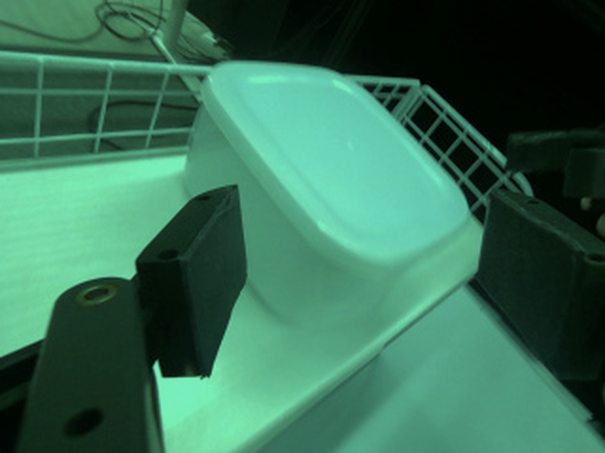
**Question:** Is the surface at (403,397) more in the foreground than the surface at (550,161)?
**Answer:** No.

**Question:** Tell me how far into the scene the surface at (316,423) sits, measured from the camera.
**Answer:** 38.9 cm.

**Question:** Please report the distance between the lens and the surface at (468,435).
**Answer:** 46.0 cm.

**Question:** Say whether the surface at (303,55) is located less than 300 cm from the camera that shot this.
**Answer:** Yes.

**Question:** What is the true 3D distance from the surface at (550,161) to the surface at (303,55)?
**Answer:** 157.8 cm.

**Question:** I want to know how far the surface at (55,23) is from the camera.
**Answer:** 162.2 cm.

